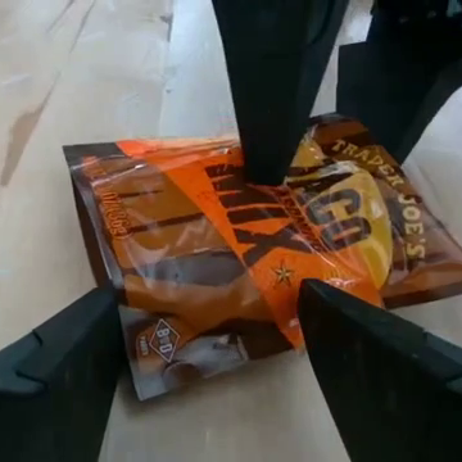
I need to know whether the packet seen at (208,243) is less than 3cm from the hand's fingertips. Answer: yes
